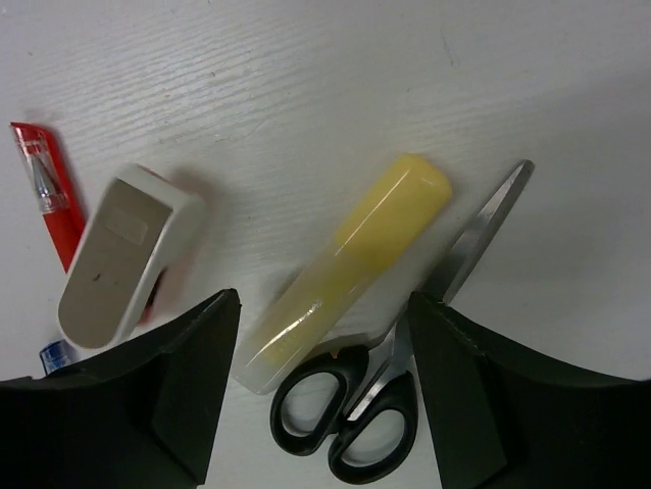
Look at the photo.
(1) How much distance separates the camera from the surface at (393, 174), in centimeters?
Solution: ~13.7 cm
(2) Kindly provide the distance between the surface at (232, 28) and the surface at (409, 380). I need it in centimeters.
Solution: ~15.4 cm
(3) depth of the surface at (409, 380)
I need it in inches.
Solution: ~6.7 in
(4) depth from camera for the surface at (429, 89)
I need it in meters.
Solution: ~0.142 m
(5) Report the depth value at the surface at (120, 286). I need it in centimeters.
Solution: ~13.5 cm
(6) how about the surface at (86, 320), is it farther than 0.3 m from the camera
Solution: no
